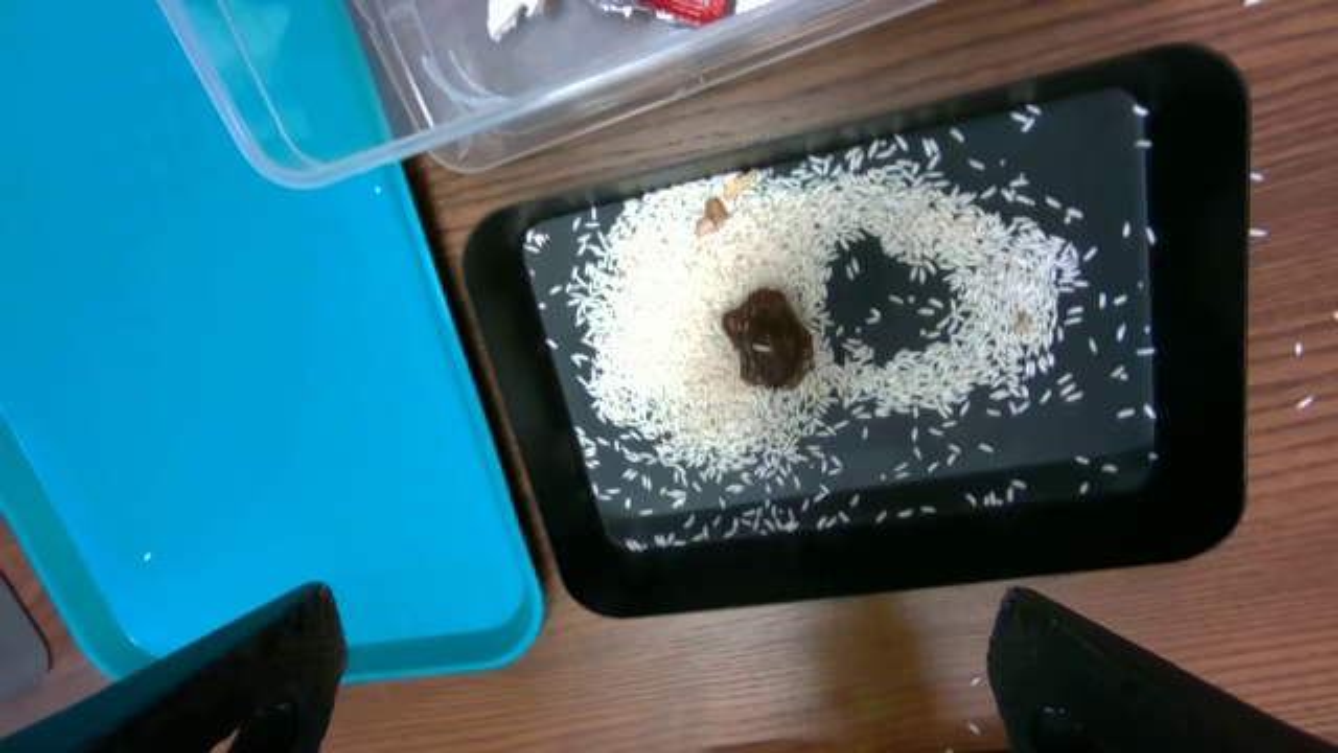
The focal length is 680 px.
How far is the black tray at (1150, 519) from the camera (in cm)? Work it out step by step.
Real span ≈ 28.9 cm
Opposite edges: (522, 458), (1244, 285)
Span in the image = √((1244 − 522)² + (458 − 285)²) = 742 px
Distance from the camera = focal length × real span ÷ span in the image = 680 × 28.9 ÷ 742 = 26.5 cm
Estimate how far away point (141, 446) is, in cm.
36.7
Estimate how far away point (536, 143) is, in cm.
28.1
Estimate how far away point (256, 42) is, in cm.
20.2
